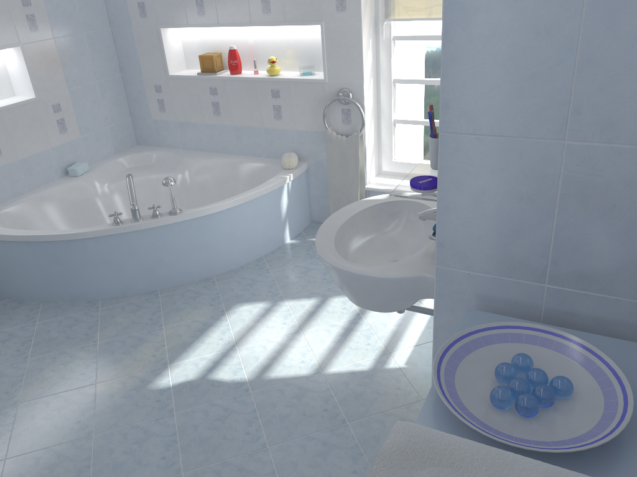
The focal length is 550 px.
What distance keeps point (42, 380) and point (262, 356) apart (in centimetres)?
104

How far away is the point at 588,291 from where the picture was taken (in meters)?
1.20

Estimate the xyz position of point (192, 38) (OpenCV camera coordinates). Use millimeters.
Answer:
(-906, -1444, 3970)

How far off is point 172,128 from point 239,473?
2.84 metres

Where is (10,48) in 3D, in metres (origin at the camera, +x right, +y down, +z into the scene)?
(-1.88, -1.17, 3.37)

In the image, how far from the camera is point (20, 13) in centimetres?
340

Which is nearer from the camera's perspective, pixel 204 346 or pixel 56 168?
pixel 204 346

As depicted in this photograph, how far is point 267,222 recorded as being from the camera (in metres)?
3.50

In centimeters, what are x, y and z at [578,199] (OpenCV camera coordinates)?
(53, -8, 112)

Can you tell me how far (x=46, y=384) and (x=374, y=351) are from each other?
1545 millimetres

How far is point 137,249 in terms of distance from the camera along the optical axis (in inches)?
123

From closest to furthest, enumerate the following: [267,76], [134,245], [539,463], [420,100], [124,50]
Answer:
[539,463], [134,245], [420,100], [267,76], [124,50]

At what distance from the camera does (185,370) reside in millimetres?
2600

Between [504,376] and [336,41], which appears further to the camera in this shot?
[336,41]

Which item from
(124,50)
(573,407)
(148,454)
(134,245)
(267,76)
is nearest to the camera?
(573,407)

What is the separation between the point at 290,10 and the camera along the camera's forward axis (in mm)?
3334

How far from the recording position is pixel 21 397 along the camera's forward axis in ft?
8.25

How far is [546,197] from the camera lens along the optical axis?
115cm

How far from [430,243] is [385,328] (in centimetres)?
108

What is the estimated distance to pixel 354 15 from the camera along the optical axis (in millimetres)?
3169

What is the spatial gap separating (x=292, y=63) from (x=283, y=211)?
39.7 inches

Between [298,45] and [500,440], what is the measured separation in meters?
3.19

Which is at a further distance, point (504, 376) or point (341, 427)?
point (341, 427)
